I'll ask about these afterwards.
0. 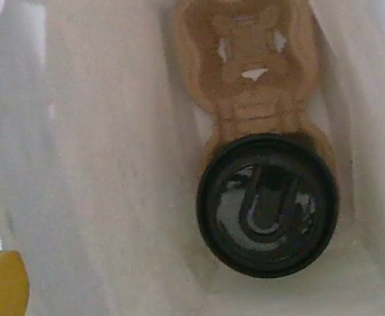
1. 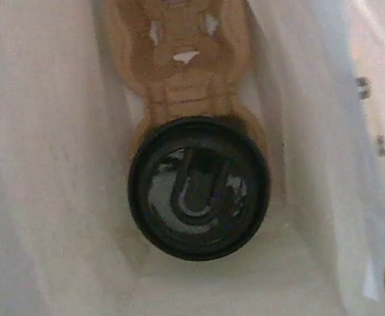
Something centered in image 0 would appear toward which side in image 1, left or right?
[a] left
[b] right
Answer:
[a] left
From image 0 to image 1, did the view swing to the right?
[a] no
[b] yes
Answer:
[b] yes
